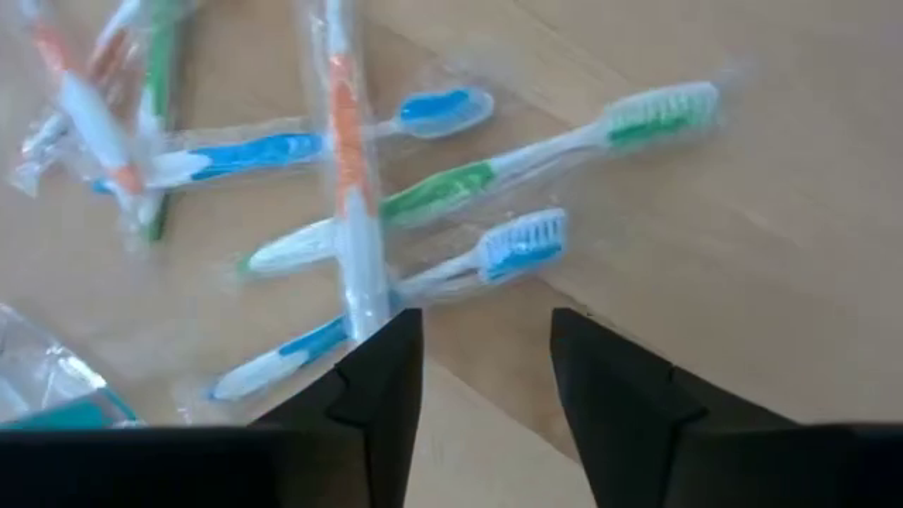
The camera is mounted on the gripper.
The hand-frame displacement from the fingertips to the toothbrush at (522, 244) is 1 cm to the right, 1 cm up and 4 cm forward.
